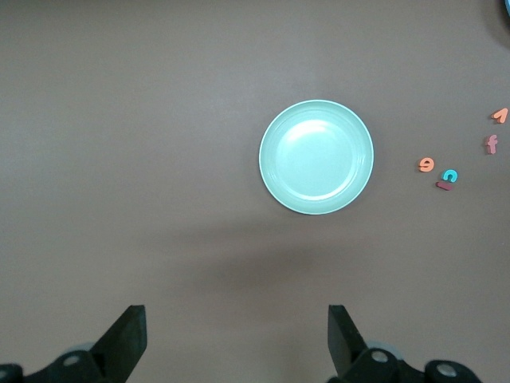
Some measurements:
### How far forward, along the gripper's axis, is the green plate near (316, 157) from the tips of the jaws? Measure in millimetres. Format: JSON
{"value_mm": 399}

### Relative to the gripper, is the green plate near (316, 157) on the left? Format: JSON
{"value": false}

